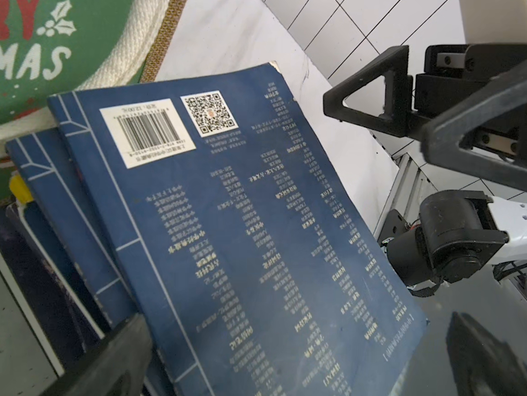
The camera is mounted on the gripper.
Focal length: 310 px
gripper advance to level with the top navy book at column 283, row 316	3.2 centimeters.
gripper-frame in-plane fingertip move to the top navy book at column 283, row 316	Left: 0.4 centimeters, then down: 3.9 centimeters.
